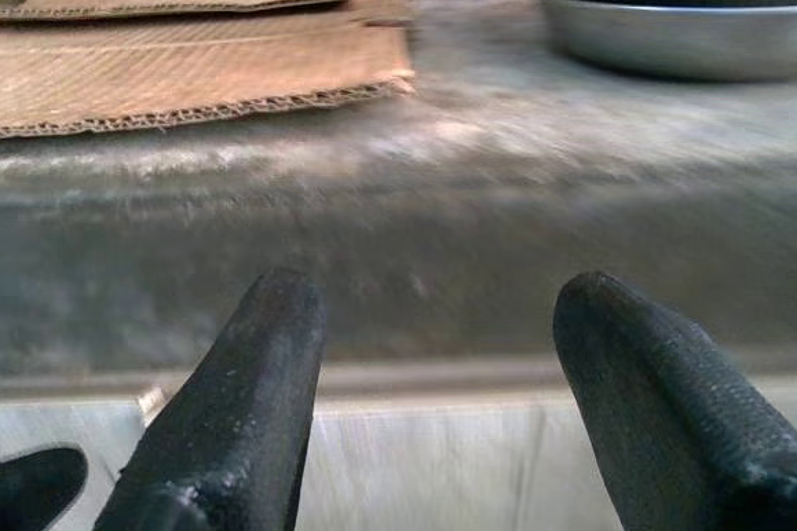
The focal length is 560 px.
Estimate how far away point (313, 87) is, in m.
0.22
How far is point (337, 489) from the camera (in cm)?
27.6
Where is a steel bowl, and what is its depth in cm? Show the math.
Location: (665, 41)
Endpoints: (684, 77), (687, 7)
Apparent span = sqrt((687 - 684)**2 + (77 - 7)**2) = 70 px
Physical span ~ 2.7 cm
Distance = focal length * physical span / apparent span = 560 * 2.7 / 70 = 21.6 cm
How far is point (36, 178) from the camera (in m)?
0.19
